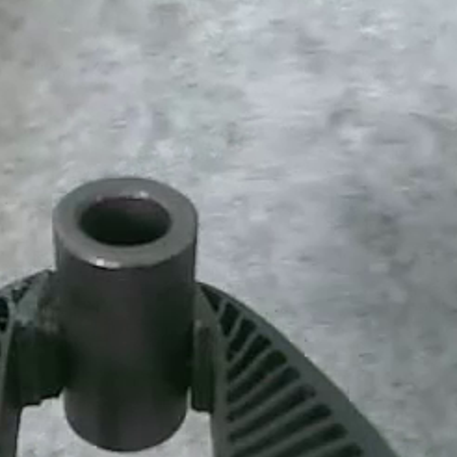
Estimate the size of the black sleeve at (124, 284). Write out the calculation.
Real size ~ 4.2 cm
Opposite edges: (124, 177), (124, 450)
Apparent size = 450 - 177 = 273 px
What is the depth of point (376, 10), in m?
0.256
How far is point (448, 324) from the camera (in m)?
0.215
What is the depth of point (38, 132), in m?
0.261
